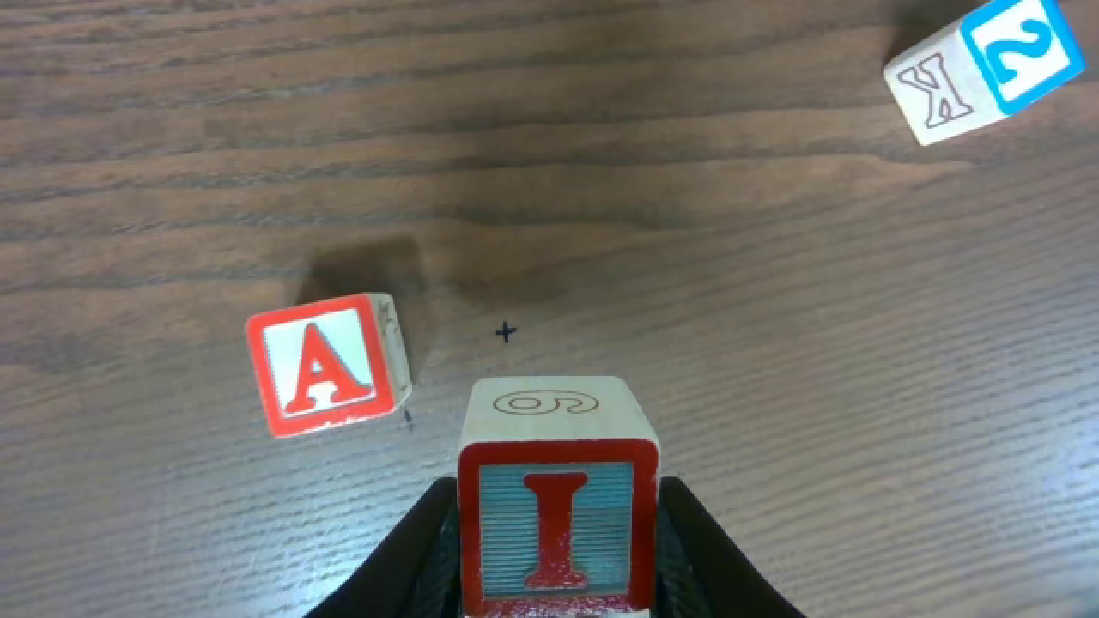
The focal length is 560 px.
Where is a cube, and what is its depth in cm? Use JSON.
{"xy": [1001, 57], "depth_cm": 15.1}
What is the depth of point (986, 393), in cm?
18.7
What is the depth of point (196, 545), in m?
0.158
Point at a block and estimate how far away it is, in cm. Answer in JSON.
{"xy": [558, 454], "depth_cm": 8.0}
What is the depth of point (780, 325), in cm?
17.7
